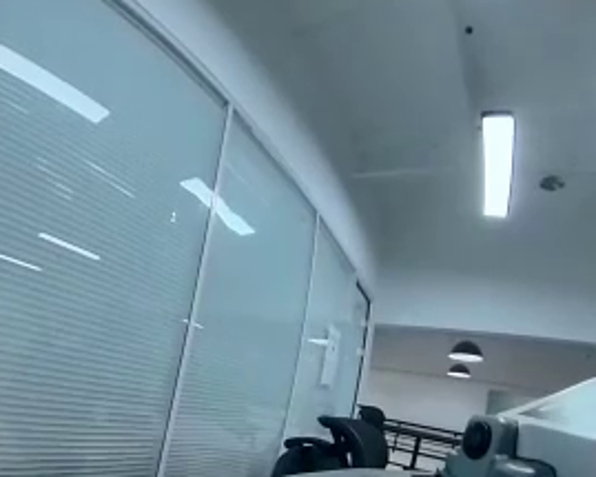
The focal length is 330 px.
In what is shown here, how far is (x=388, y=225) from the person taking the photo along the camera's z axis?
4.425 meters

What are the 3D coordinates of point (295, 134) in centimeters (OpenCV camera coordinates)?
(0.5, -66.5, 230.7)

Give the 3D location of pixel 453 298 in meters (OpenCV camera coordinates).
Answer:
(1.761, 0.581, 3.957)

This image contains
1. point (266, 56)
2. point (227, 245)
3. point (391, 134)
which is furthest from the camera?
point (391, 134)

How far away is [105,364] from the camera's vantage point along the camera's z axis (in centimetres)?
81.8

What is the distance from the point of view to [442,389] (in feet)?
15.101

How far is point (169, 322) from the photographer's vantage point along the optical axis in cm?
109.6

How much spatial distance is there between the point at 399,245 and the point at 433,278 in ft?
1.763

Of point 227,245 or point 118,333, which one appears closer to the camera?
point 118,333

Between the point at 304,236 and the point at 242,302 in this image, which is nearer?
the point at 242,302

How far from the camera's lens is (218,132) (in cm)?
152.6

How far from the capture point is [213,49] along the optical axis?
1592 millimetres

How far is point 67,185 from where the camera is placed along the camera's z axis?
2.636 ft

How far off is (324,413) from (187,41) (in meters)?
2.584

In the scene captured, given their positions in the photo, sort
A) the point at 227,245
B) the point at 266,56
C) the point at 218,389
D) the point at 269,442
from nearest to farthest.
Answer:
the point at 218,389, the point at 227,245, the point at 269,442, the point at 266,56

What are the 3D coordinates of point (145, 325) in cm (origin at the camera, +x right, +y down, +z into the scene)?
(-48.3, 26.8, 98.7)

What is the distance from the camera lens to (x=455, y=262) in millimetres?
4108

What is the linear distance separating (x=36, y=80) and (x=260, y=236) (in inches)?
47.30

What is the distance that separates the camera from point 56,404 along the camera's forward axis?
64.4 cm

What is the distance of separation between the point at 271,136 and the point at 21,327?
1642 millimetres

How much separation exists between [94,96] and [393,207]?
3.612 metres

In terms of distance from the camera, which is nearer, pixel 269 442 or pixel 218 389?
pixel 218 389

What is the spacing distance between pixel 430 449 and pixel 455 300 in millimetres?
1625
